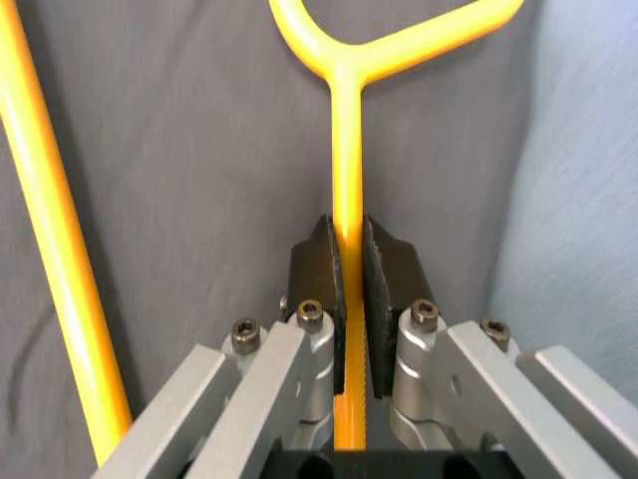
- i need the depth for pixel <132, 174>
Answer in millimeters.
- 134 mm
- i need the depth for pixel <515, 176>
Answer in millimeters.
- 166 mm
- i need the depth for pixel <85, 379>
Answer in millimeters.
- 117 mm
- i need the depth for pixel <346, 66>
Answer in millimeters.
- 133 mm
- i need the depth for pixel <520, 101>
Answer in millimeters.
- 160 mm
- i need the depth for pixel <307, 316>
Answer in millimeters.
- 86 mm
